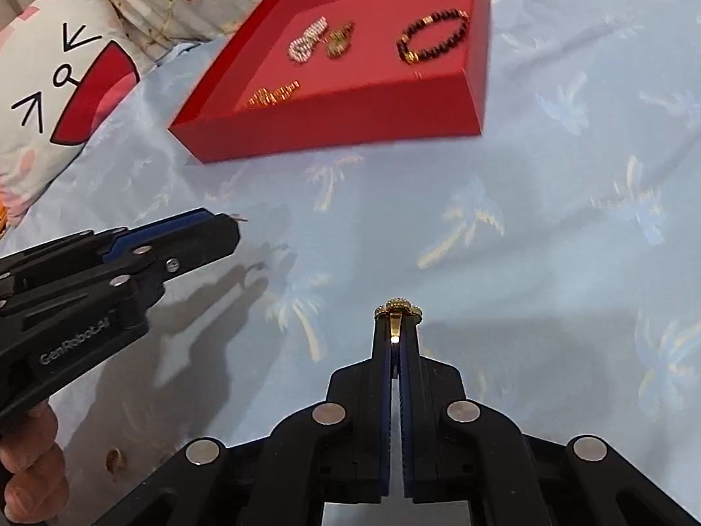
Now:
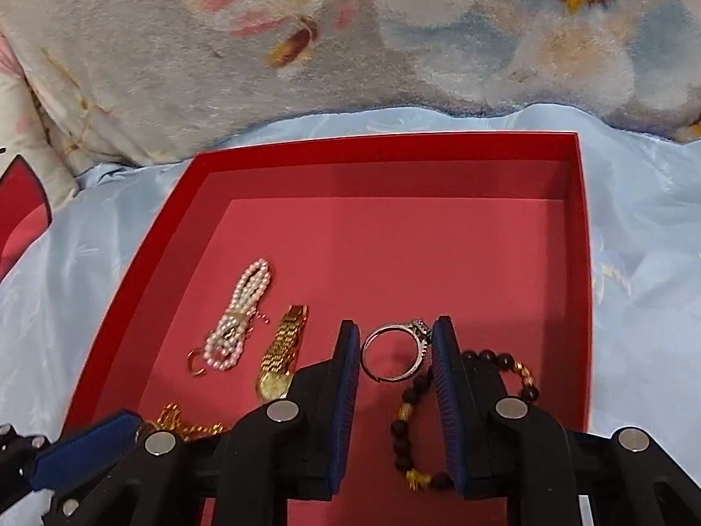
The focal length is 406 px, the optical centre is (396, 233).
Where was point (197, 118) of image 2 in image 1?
out of view
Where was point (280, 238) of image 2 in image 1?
[330, 14]
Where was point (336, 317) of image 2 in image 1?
[365, 27]
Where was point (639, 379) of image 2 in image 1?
[534, 21]
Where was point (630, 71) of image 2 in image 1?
out of view
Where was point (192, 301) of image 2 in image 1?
[275, 53]
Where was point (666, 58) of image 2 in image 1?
out of view
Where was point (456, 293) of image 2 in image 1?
[429, 4]
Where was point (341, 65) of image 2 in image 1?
out of view
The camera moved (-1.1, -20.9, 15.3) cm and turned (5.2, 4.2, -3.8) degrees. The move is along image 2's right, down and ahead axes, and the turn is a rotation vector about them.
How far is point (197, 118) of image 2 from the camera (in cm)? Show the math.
Match in image 1: out of view, so can't triangulate
Depth by eye ≈ 34.8 cm
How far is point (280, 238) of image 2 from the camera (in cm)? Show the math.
Match in image 1: (330, 14)
Lens distortion: too large to triangulate
Depth by eye ≈ 25.1 cm
